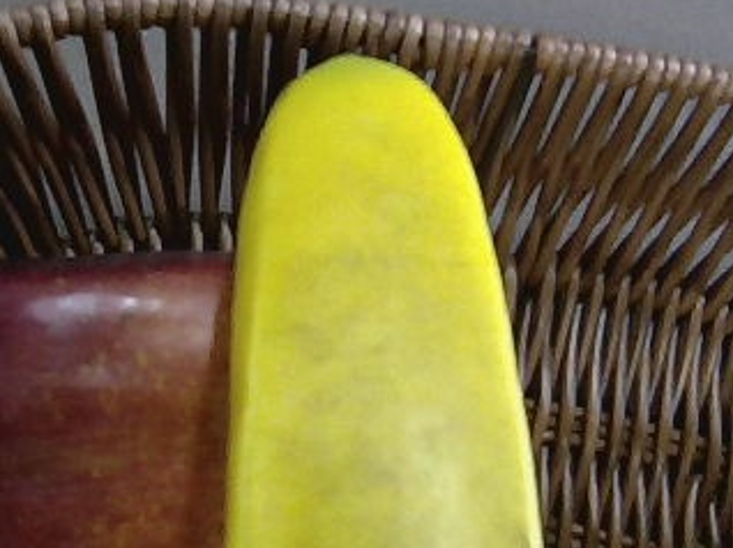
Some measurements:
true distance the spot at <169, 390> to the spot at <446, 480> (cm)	5.9
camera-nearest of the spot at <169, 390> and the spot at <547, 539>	spot at <169, 390>
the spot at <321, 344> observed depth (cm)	12.3
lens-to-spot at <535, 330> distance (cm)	23.2
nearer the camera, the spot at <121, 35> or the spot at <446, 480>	spot at <446, 480>
